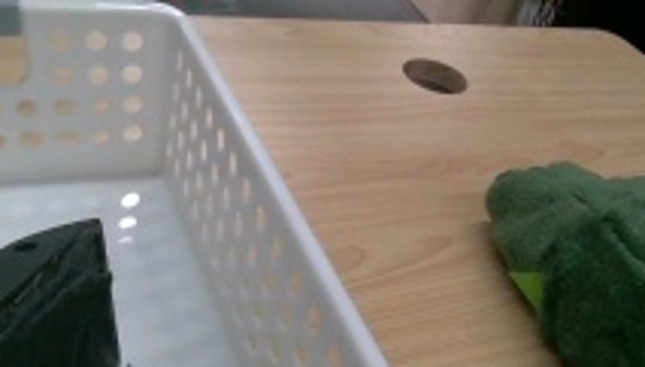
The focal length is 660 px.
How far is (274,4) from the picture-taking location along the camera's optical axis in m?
2.09

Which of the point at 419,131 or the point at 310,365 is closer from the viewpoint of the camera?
the point at 310,365

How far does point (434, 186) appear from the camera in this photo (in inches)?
14.75

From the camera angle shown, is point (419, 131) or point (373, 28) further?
point (373, 28)

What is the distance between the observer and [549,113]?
1.564 feet

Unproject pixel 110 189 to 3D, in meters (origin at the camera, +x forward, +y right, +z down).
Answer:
(0.319, -0.100, 0.003)

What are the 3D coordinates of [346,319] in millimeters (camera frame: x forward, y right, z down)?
(175, 7, 37)

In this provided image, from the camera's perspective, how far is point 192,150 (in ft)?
0.95

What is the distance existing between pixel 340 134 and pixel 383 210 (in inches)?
2.75

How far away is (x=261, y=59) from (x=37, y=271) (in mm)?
387

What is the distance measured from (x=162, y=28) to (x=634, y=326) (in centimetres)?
23.0

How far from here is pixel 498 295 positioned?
313 mm

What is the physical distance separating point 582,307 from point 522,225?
58 mm

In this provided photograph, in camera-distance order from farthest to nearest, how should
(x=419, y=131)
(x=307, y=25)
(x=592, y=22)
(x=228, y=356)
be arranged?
(x=592, y=22)
(x=307, y=25)
(x=419, y=131)
(x=228, y=356)

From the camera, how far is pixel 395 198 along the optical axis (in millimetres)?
359

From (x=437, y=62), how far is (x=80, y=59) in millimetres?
290

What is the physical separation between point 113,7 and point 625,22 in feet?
4.34

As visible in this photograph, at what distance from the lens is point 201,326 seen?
26.5 centimetres

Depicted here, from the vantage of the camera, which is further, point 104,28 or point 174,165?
point 174,165

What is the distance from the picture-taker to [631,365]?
237 millimetres

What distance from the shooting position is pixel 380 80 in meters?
0.46

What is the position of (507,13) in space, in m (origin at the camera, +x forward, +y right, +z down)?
(1.856, 0.520, -0.473)

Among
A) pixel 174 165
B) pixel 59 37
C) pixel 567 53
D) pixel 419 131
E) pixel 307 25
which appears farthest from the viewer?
pixel 567 53
